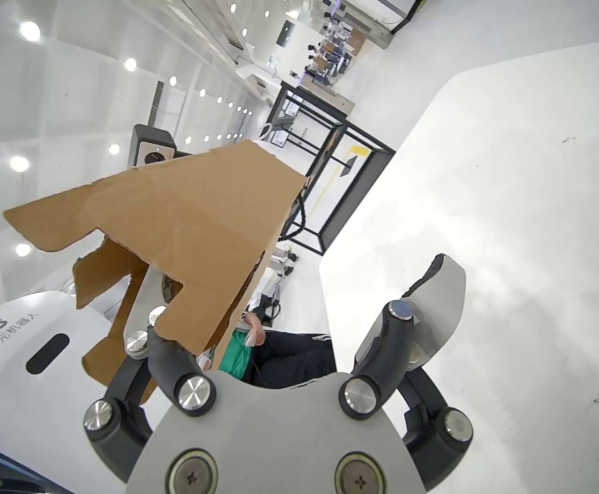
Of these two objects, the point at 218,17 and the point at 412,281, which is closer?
the point at 412,281

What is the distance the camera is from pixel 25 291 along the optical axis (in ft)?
11.790

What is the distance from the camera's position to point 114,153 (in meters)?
4.137

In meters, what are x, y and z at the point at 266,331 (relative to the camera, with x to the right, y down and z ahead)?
(-0.070, 0.472, 1.229)

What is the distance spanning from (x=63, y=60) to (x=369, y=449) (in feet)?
14.712

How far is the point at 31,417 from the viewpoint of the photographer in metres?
0.258

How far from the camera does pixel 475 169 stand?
310 mm

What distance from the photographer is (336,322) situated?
51.8cm

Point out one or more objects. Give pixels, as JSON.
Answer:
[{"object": "carton", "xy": [187, 225]}]

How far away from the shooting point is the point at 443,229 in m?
0.329

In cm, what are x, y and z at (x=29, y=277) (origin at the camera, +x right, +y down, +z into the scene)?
(-406.3, 51.6, 359.8)

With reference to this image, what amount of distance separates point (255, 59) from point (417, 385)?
21.474 ft

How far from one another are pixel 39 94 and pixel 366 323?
4333 mm

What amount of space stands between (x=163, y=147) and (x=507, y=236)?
0.385m

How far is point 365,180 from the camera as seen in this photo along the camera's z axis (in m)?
1.453

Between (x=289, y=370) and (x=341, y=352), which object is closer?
(x=341, y=352)

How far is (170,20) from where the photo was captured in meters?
3.716

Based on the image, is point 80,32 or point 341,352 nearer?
point 341,352
